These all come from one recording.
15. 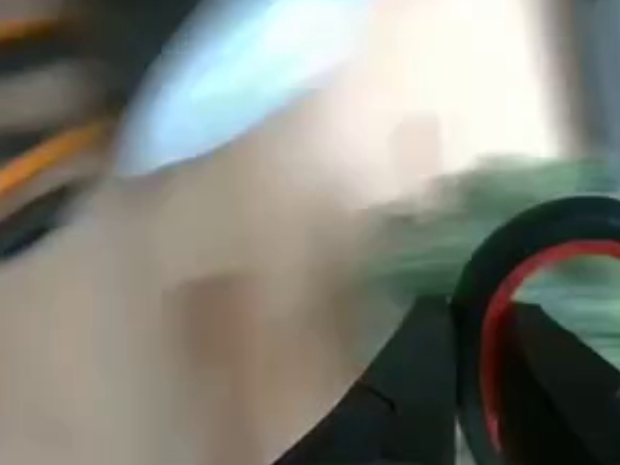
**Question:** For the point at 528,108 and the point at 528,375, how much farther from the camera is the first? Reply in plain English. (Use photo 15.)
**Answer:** Roughly 0.327 m.

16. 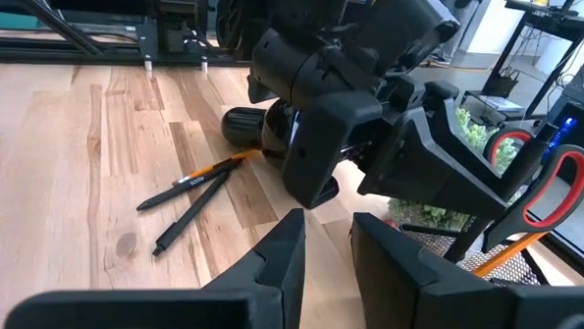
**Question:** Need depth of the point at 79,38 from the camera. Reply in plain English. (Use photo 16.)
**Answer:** Maybe 0.573 m.

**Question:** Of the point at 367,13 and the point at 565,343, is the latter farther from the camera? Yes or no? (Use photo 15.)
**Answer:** no

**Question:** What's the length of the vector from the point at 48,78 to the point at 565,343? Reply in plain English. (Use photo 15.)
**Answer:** They're about 0.246 m apart.

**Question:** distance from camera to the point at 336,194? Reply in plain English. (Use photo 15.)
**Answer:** The camera is 0.338 m from the point at 336,194.

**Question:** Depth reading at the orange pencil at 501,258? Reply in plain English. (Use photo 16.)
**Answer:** 0.231 m or so.

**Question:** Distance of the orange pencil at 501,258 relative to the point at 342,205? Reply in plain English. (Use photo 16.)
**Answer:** Just about 0.194 m.

